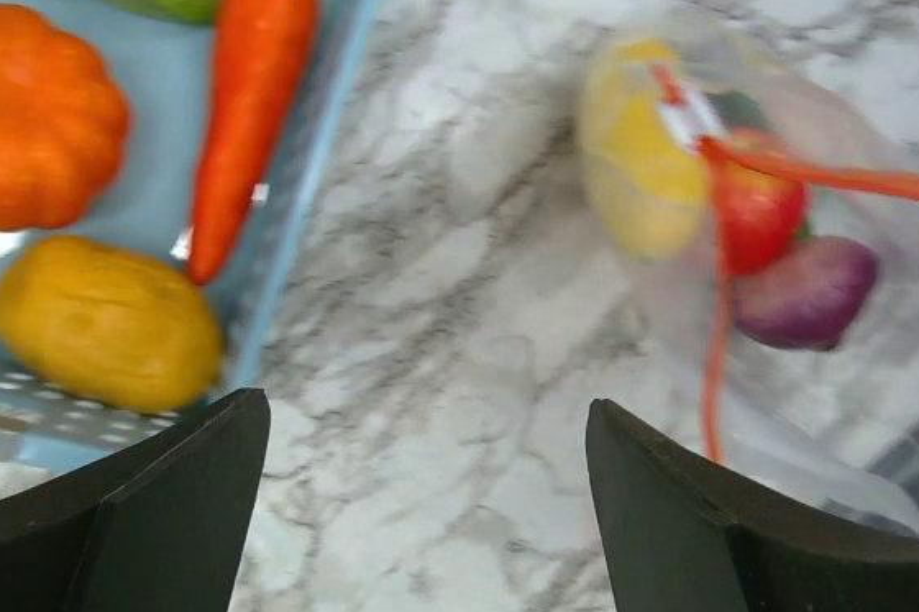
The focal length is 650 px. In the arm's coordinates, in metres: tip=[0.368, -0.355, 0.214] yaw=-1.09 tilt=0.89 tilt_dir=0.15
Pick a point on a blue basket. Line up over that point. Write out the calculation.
Blue basket: pixel (23, 420)
Where the gripper would land: (297, 355)
Error right in the image ≈ -0.104 m
Error up in the image ≈ -0.013 m
Image right, in the arm's axes = (cos(yaw), sin(yaw)) = (cos(-1.09), sin(-1.09)) = (0.462, -0.887)
Image up, in the arm's axes = (-sin(yaw), cos(yaw)) = (0.887, 0.462)
Move = error right × image right + error up × image up = -0.104 × (0.462, -0.887) + (-0.013) × (0.887, 0.462) = (-0.060, 0.086) m
Goal = tip + move = (0.368, -0.355) + (-0.060, 0.086) = (0.308, -0.269) m
Length of the move = √((-0.060)² + 0.086²) = 0.105 m
Lined up already (within 0.02 m)? 0.105 ≥ 0.02, so no
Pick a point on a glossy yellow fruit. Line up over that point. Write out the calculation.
Glossy yellow fruit: pixel (96, 317)
Where the gripper would land: (297, 355)
Error right in the image ≈ -0.084 m
Error up in the image ≈ 0.021 m
Image right, in the arm's axes = (cos(yaw), sin(yaw)) = (cos(-1.09), sin(-1.09)) = (0.462, -0.887)
Image up, in the arm's axes = (-sin(yaw), cos(yaw)) = (0.887, 0.462)
Move = error right × image right + error up × image up = -0.084 × (0.462, -0.887) + 0.021 × (0.887, 0.462) = (-0.020, 0.084) m
Goal = tip + move = (0.368, -0.355) + (-0.020, 0.084) = (0.348, -0.271) m
Length of the move = √((-0.020)² + 0.084²) = 0.086 m
Lined up already (within 0.02 m)? 0.086 ≥ 0.02, so no
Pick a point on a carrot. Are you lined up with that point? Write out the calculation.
Carrot: pixel (271, 5)
Where the gripper would land: (297, 355)
Error right in the image ≈ -0.018 m
Error up in the image ≈ 0.148 m
Image right, in the arm's axes = (cos(yaw), sin(yaw)) = (cos(-1.09), sin(-1.09)) = (0.462, -0.887)
Image up, in the arm's axes = (-sin(yaw), cos(yaw)) = (0.887, 0.462)
Move = error right × image right + error up × image up = -0.018 × (0.462, -0.887) + 0.148 × (0.887, 0.462) = (0.123, 0.084) m
Goal = tip + move = (0.368, -0.355) + (0.123, 0.084) = (0.491, -0.271) m
Length of the move = √(0.123² + 0.084²) = 0.149 m
Lined up (within 0.02 m)? 0.149 ≥ 0.02, so no
